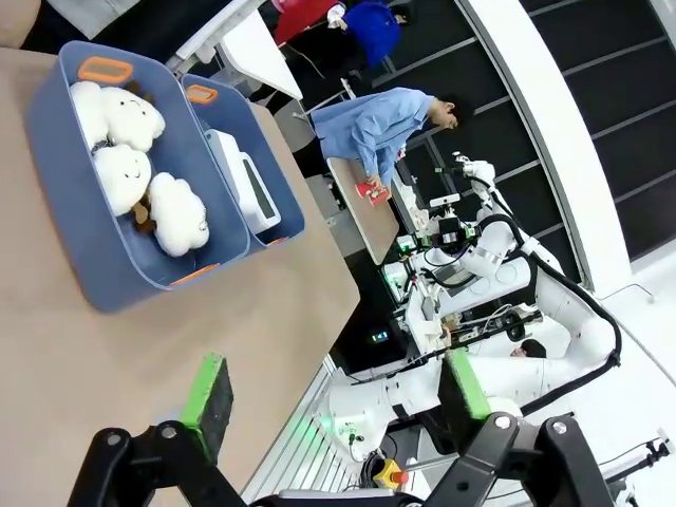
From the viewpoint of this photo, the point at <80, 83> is 0.3 meters away.
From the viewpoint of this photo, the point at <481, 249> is 0.9 meters away.
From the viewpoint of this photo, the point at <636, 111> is 3.3 meters away.
